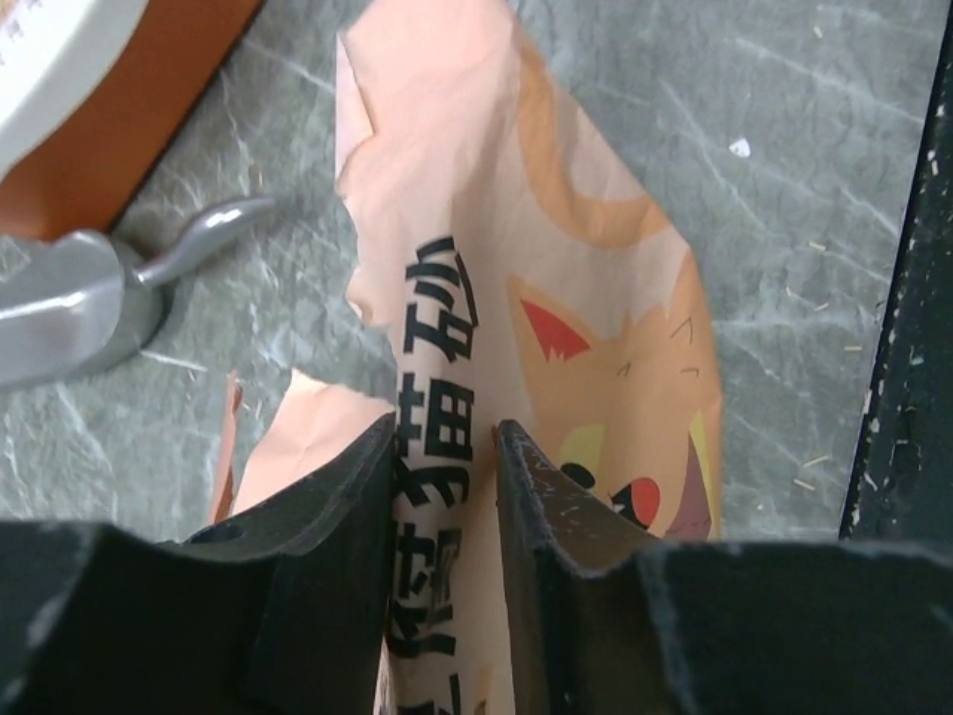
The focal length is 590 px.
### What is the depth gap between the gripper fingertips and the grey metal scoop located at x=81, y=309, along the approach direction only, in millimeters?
Still 177 mm.

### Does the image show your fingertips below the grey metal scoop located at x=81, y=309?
Yes.

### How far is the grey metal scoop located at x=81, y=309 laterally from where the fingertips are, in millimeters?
249 mm left, roughly.

